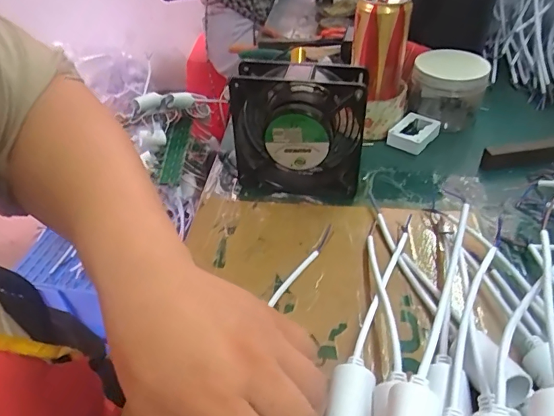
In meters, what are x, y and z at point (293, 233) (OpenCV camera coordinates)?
(0.015, 0.023, 0.414)

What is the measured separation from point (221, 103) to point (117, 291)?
691 millimetres

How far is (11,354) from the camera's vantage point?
0.820 feet

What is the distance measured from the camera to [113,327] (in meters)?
0.240

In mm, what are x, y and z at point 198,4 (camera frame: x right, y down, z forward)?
(-290, -754, 1683)

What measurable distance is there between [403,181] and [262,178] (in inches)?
5.72

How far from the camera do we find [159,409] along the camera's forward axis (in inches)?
8.73

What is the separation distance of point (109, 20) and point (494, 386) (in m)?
2.105

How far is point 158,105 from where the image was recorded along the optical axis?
84.7 centimetres

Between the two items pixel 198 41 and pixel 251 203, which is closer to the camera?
pixel 251 203

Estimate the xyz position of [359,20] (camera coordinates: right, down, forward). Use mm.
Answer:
(86, -197, 476)

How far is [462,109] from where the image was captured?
0.560 m

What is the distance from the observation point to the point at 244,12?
1237 mm

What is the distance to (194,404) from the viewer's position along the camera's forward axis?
0.695 feet

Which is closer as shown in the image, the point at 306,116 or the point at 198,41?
the point at 306,116

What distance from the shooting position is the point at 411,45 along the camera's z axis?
1.873 feet

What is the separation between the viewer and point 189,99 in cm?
85.0

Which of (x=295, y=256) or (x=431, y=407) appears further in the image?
(x=295, y=256)

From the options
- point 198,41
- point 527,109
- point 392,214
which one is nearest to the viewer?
point 392,214

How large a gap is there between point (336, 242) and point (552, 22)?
46.2 centimetres

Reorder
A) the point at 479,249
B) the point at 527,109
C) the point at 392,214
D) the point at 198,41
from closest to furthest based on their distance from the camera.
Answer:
the point at 479,249 → the point at 392,214 → the point at 527,109 → the point at 198,41

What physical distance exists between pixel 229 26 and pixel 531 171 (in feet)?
3.272

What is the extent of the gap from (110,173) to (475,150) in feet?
1.271
